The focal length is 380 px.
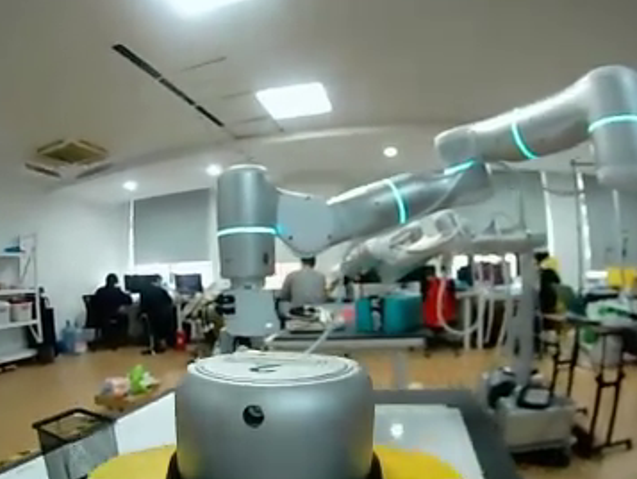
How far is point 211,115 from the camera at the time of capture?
11.627 feet

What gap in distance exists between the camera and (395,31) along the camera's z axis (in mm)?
2327

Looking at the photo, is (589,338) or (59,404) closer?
(59,404)

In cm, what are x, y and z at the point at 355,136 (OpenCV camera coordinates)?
(43.7, -117.5, 419.9)

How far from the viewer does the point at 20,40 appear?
1641 mm

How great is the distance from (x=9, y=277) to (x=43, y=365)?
1285 millimetres

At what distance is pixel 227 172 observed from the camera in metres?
0.622

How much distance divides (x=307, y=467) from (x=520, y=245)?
2.102 m

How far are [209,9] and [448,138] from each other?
194.8 cm

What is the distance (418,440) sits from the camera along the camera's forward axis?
49.8 centimetres

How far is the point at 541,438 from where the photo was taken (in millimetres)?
1543

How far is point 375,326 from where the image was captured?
163.4 cm

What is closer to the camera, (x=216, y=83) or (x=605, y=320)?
(x=605, y=320)

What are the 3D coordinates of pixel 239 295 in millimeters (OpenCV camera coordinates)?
(-126, 90, 594)

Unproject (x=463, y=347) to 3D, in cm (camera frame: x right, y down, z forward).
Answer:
(187.9, 132.8, 445.8)

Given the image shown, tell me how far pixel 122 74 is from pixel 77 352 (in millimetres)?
3932

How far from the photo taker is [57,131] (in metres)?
3.104

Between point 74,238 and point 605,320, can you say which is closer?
point 605,320

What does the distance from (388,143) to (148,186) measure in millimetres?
3505

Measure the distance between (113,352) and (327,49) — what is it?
15.124 ft

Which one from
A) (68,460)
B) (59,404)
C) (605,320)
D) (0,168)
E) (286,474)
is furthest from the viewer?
(0,168)

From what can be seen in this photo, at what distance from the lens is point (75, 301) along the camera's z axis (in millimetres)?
4728

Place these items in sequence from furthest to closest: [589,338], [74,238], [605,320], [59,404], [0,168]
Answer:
[74,238], [0,168], [589,338], [59,404], [605,320]
